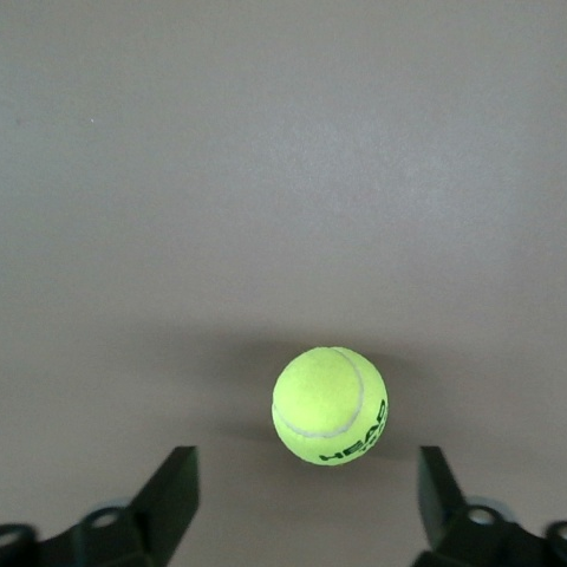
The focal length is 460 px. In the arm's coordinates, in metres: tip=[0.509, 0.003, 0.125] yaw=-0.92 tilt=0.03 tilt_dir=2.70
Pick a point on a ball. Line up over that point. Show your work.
Ball: at (330, 405)
Where the gripper would land: (321, 389)
Error right in the image ≈ 0.005 m
Error up in the image ≈ -0.007 m
Image right, in the arm's axes = (cos(yaw), sin(yaw)) = (cos(-0.92), sin(-0.92)) = (0.606, -0.796)
Image up, in the arm's axes = (-sin(yaw), cos(yaw)) = (0.796, 0.606)
Move = error right × image right + error up × image up = 0.005 × (0.606, -0.796) + (-0.007) × (0.796, 0.606) = (-0.003, -0.008) m
New position = tip + move = (0.509, 0.003) + (-0.003, -0.008) = (0.506, -0.005) m
Length of the move = √((-0.003)² + (-0.008)²) = 0.009 m
Already lined up (within 0.02 m)? 0.009 < 0.02, so yes
